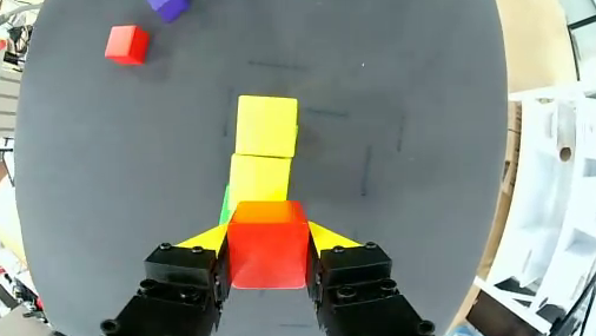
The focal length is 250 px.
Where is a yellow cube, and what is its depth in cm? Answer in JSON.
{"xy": [267, 119], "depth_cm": 12.7}
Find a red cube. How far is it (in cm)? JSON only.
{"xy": [126, 44], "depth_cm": 18.3}
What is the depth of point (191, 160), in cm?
21.4
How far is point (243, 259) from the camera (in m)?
0.085
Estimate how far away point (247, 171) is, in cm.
12.8
